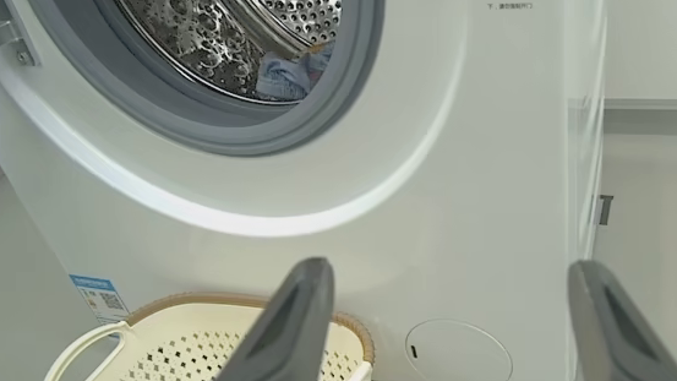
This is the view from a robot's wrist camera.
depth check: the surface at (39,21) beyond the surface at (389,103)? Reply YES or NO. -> YES.
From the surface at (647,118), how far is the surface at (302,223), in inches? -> 32.2 in.
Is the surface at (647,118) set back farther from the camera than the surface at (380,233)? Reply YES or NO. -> YES.
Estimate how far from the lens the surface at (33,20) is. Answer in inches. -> 22.6 in.
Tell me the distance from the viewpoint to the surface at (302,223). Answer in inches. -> 22.0 in.
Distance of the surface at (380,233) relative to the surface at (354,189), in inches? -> 1.7 in.
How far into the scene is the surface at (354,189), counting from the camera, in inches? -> 20.7 in.
